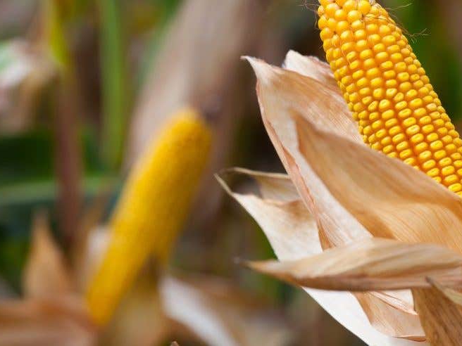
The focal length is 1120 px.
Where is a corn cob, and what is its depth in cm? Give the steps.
Pixel: (151, 209)
Endpoints: (94, 318), (197, 116)
Size in pixels = √((197 - 94)² + (318 - 116)²) = 227 px
True size ≈ 18.8 cm
Depth = focal length × true size / size in pixels = 1120 × 18.8 / 227 = 92.8 cm
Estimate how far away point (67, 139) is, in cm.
105.0
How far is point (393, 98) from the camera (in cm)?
54.8
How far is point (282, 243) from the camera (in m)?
0.611
